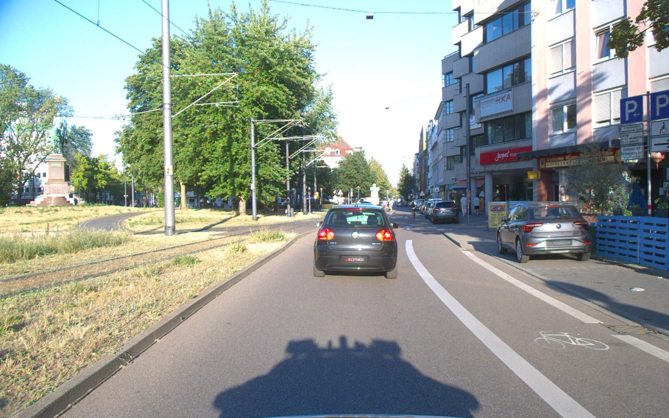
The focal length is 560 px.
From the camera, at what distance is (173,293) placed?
8.90 metres

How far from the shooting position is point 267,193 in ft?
147

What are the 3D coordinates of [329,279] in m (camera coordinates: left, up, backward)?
(0.20, -1.38, -11.04)

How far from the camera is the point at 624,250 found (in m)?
13.7

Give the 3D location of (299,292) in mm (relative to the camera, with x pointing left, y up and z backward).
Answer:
(704, -1424, -9689)

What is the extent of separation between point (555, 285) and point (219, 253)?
9057mm

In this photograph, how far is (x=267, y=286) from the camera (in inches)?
400

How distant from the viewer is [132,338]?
5.89 meters

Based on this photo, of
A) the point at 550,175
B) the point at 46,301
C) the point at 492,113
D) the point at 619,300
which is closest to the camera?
the point at 46,301

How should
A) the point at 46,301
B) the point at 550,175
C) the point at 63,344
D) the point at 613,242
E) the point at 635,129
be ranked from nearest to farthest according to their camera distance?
the point at 63,344, the point at 46,301, the point at 635,129, the point at 613,242, the point at 550,175

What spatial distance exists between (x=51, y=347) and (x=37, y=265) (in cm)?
910

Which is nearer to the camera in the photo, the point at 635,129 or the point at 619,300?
the point at 619,300

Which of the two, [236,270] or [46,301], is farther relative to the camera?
[236,270]

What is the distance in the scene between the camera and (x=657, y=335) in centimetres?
673

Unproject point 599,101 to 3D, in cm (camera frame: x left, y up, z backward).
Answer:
(-1250, 478, -2706)

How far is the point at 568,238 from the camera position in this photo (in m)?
13.6

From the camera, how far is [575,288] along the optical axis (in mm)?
10111

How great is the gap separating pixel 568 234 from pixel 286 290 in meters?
7.48

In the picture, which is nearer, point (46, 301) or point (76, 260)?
point (46, 301)

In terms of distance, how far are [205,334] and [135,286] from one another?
3093 mm

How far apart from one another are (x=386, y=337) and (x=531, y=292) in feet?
14.0

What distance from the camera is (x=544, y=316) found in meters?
7.84

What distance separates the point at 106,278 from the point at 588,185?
481 inches
